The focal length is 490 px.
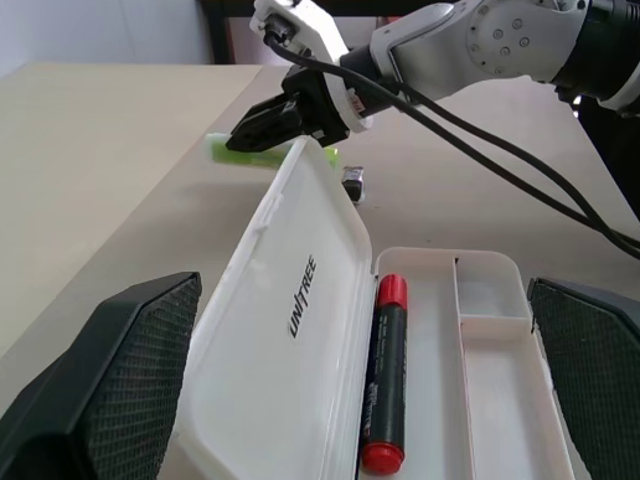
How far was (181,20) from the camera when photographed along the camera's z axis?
1057 millimetres

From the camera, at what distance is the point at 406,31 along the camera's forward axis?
11.78 inches

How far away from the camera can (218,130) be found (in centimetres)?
50.3

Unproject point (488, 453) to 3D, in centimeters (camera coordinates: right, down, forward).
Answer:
(7.0, 9.0, 19.7)

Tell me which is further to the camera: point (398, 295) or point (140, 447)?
point (398, 295)

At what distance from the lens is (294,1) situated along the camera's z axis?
1.062 ft

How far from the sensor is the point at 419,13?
30.3cm

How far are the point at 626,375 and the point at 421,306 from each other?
20.2 centimetres

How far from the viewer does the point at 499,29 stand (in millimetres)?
278

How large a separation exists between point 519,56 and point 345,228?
14.5 cm

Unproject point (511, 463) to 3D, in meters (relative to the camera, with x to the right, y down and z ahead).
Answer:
(0.079, 0.092, 0.192)

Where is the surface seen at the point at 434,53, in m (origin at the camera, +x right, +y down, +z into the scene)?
(0.070, -0.113, 0.296)

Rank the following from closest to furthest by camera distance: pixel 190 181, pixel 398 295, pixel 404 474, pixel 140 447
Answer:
1. pixel 140 447
2. pixel 404 474
3. pixel 398 295
4. pixel 190 181

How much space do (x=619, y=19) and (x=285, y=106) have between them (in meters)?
0.20

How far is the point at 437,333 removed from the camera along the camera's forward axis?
0.827ft

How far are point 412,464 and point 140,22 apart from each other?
3.176ft

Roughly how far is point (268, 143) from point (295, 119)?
0.114 feet

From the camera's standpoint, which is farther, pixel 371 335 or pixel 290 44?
pixel 290 44

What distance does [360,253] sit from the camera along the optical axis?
0.28 meters

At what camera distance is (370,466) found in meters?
0.19

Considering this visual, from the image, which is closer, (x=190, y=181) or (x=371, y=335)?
(x=371, y=335)

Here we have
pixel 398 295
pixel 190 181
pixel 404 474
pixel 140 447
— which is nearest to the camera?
pixel 140 447
